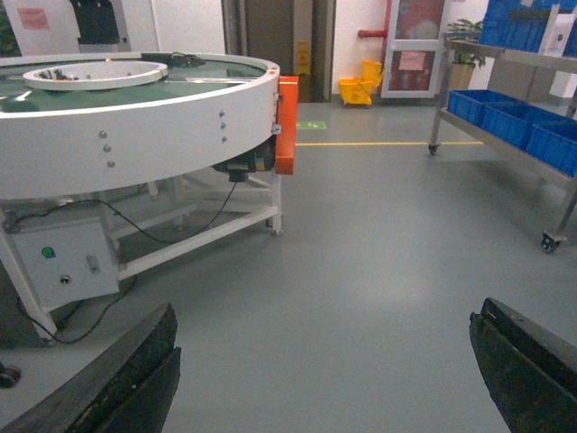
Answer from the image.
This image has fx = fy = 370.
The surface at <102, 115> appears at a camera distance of 102.1 cm.
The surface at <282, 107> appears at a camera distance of 162.5 cm.
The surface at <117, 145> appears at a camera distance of 107.2 cm.
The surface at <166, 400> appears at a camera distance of 12.9 cm.
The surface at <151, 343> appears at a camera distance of 8.5 cm.
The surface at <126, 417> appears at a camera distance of 7.5 cm.
